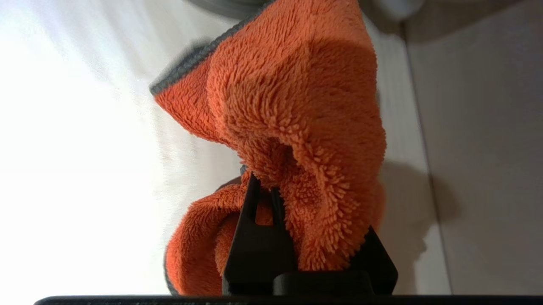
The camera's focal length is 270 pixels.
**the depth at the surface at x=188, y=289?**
It's about 4.8 inches away.

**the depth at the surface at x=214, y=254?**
It's about 4.8 inches away.

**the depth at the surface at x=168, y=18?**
It's about 6.4 inches away.

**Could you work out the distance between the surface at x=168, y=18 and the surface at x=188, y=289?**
Estimated: 5.9 inches.

